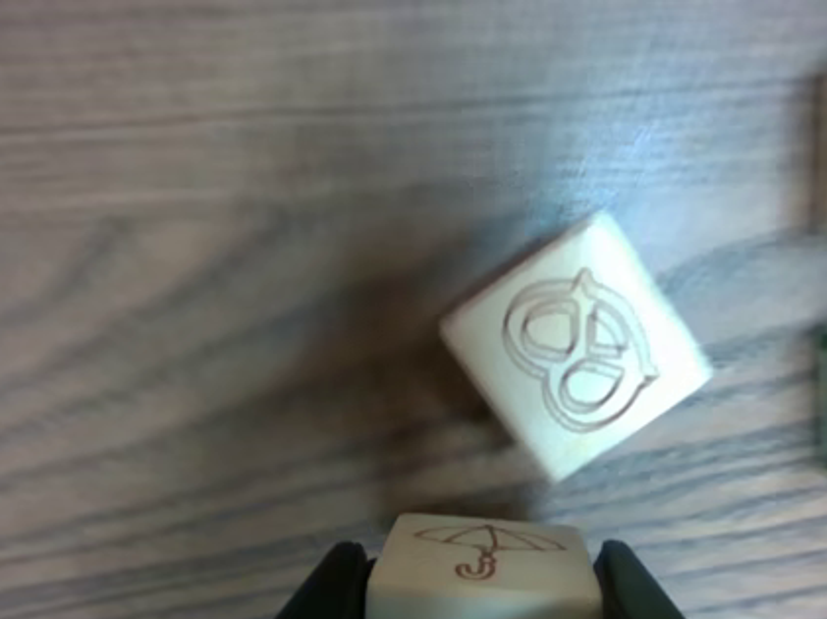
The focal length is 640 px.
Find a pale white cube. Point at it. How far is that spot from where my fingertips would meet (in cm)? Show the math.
Where the fingertips would meet: at (456, 581), depth ≈ 9.5 cm
Pale white cube: at (568, 340), depth ≈ 9.4 cm
Forward = object depth - fingertip depth = 9.4 - 9.5 = -0.1 cm
Right of the fingertips ≈ 1.6 cm
Down from the fingertips ≈ -3.6 cm
Total distance = √(forward² + right² + down²) = √((-0.1)² + 1.6² + (-3.6)²) = 3.9 cm
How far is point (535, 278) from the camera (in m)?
0.09
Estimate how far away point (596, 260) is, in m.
0.09
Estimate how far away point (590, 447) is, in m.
0.10
